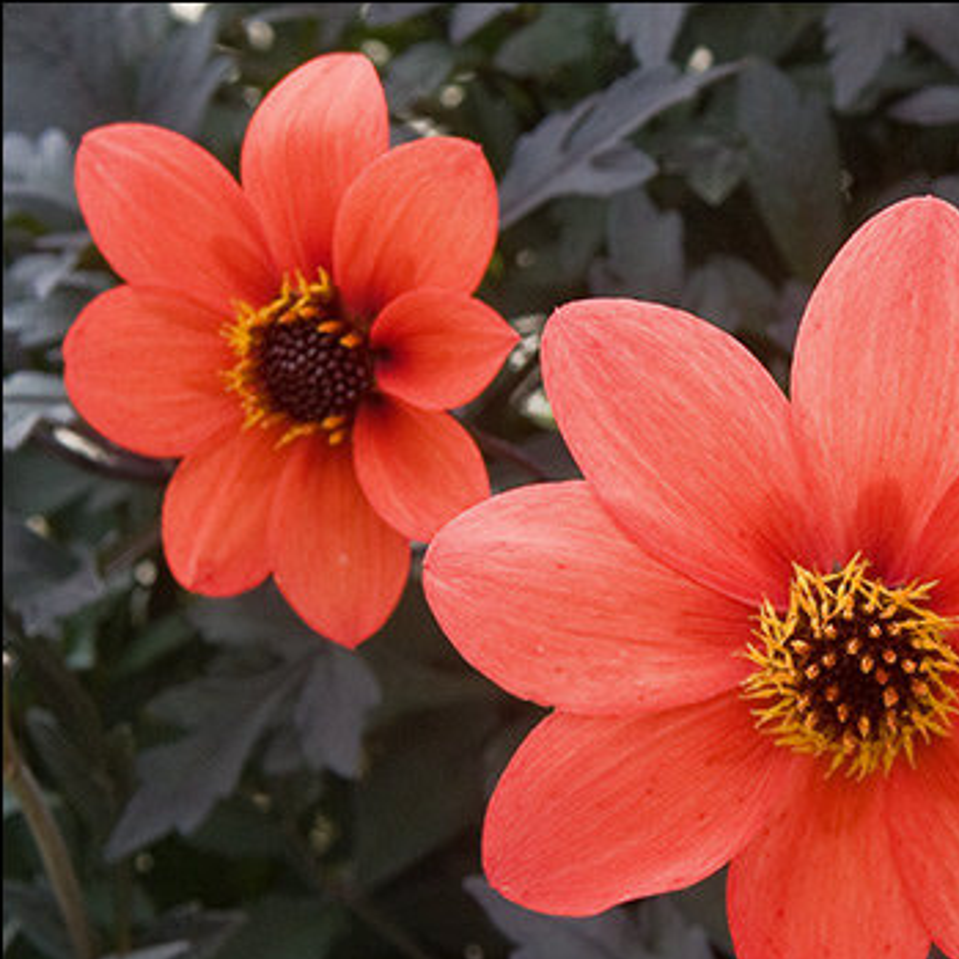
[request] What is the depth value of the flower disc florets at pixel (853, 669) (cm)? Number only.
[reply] 24.8
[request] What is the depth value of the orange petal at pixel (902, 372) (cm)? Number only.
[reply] 24.4
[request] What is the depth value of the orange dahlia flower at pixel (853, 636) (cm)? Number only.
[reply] 24.9
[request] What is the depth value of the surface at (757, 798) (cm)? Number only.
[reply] 24.9
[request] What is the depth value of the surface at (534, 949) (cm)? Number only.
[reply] 35.4
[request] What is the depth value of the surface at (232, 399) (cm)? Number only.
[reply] 30.3
